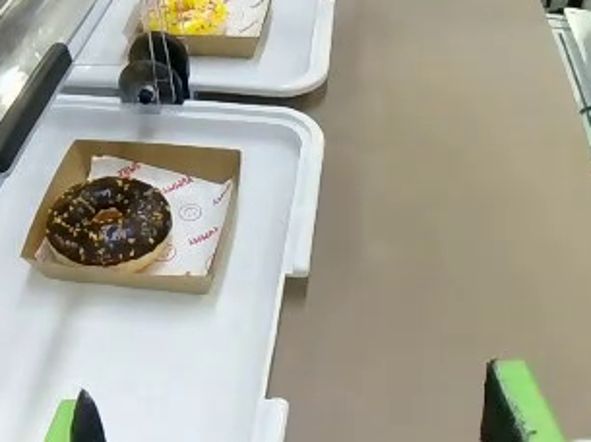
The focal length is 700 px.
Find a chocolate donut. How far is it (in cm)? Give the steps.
Pixel: (111, 221)
Endpoints: (49, 216), (169, 229)
Span in the image = √((169 - 49)² + (229 - 216)²) = 121 px
Real span ≈ 9.0 cm
Distance = focal length · real span / span in the image = 700 · 9.0 / 121 = 52.1 cm
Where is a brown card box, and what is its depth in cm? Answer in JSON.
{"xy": [206, 163], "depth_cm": 56.1}
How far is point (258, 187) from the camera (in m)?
0.561
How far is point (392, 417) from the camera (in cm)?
42.0
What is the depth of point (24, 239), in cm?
53.3
